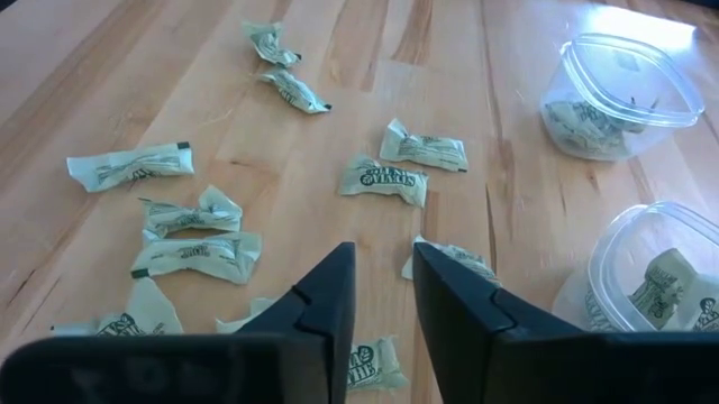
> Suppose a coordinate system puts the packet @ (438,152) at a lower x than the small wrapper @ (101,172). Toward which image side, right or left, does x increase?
left
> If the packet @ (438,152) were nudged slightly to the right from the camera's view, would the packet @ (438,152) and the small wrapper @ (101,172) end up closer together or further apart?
further apart
